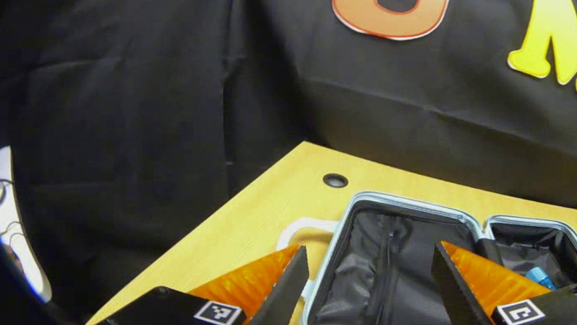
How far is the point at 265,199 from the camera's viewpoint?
1.510ft

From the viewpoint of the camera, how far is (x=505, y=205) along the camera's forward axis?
17.64 inches

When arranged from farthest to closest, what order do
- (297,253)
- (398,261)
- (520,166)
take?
1. (520,166)
2. (398,261)
3. (297,253)

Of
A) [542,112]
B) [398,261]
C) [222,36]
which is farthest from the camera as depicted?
[222,36]

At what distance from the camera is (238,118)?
0.735 meters

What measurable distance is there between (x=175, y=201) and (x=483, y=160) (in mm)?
863

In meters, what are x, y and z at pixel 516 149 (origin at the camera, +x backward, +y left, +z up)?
(-0.434, -0.517, 0.021)

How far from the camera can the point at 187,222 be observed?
80.5 cm

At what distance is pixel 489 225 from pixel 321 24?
1.937ft

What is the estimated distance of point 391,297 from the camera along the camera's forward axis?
0.247 meters

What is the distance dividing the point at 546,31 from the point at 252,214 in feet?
2.405

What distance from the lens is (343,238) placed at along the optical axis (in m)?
0.320

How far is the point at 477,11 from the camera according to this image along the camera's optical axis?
0.357m

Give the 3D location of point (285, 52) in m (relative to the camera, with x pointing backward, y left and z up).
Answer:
(-0.599, 0.022, 0.303)

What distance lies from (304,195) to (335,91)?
0.289 m

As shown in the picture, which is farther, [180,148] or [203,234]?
[180,148]

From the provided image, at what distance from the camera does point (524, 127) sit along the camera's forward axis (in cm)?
40.3

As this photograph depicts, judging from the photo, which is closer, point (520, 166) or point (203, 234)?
point (203, 234)

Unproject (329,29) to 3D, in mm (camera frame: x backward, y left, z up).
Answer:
(-533, -75, 349)

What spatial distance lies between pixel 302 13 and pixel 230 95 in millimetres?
310

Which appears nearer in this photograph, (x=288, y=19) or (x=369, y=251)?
(x=369, y=251)

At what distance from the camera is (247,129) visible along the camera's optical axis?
0.748 meters

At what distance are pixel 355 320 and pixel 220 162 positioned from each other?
64.7cm
